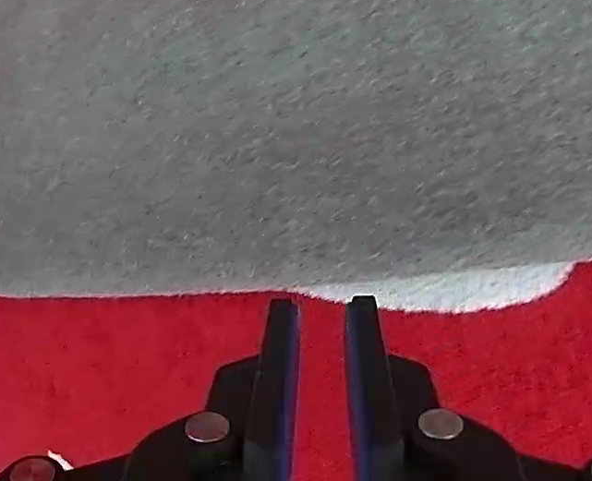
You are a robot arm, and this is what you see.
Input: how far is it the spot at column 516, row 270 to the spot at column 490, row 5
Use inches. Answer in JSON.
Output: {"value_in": 3.1}
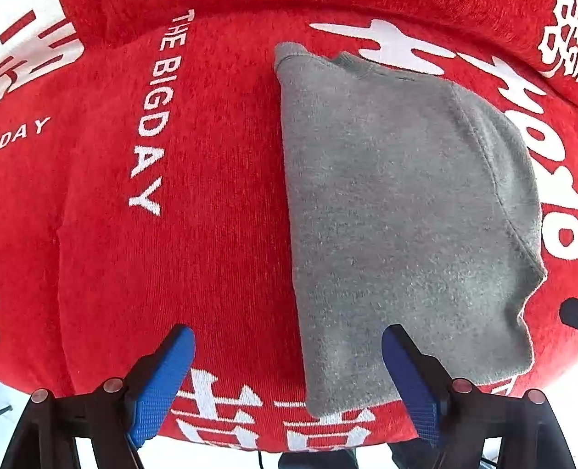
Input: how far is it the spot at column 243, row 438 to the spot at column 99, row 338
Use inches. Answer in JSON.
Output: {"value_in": 6.9}
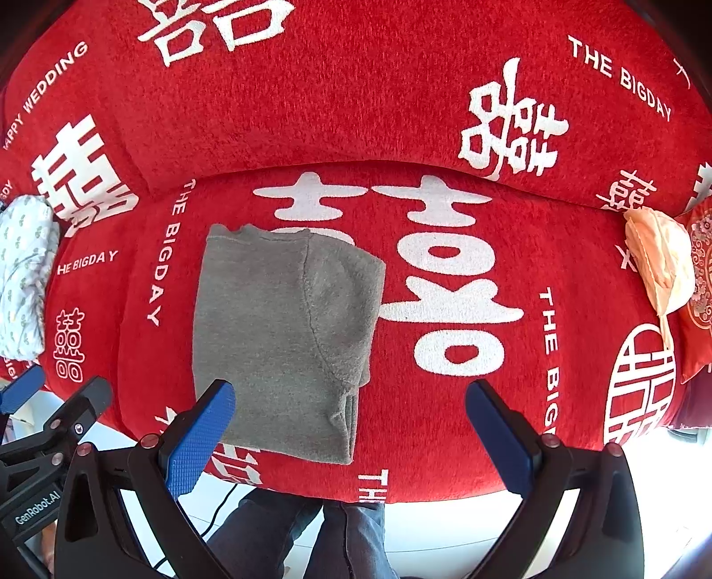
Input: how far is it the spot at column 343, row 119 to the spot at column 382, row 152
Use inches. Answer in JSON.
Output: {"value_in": 2.9}
